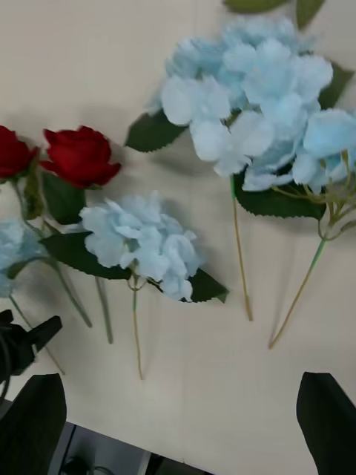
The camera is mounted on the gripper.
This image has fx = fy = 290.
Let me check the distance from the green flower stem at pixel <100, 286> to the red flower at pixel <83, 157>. 7.6 inches
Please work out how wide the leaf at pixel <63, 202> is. 1.7 inches
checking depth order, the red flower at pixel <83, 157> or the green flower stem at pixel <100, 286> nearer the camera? the red flower
